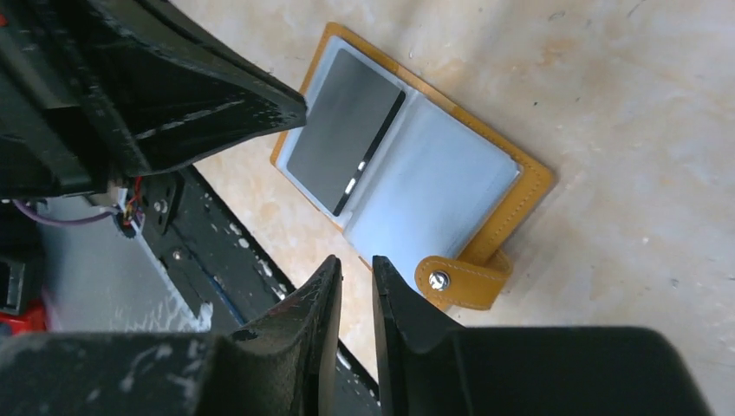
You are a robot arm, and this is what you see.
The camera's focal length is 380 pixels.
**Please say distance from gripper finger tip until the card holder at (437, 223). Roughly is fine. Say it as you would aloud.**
fifty-six millimetres

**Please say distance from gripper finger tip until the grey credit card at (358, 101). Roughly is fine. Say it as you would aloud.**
one hundred four millimetres

